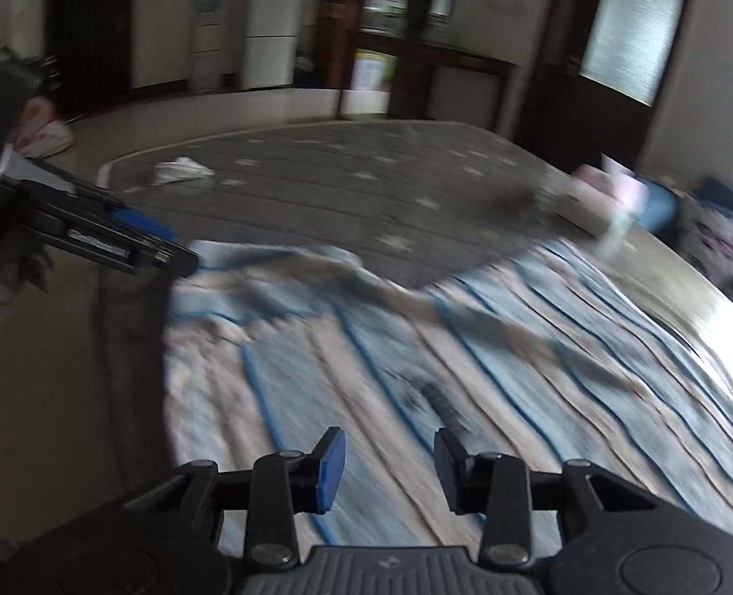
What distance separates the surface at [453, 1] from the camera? I'd say 2311 mm.
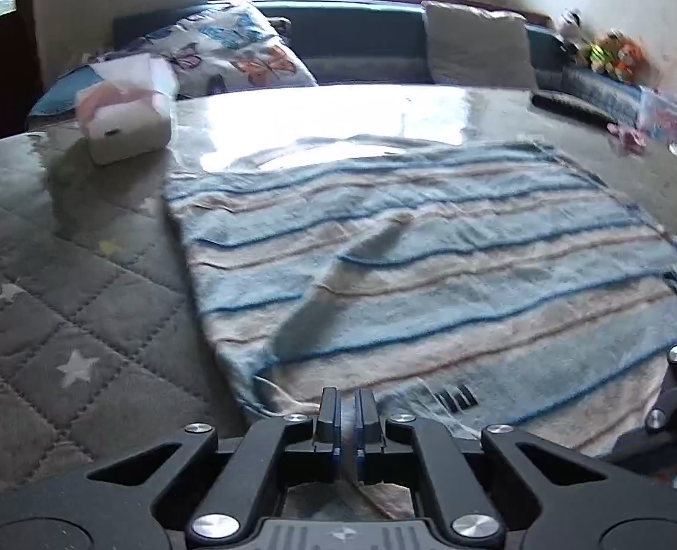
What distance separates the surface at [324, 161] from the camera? I'd say 396 mm.
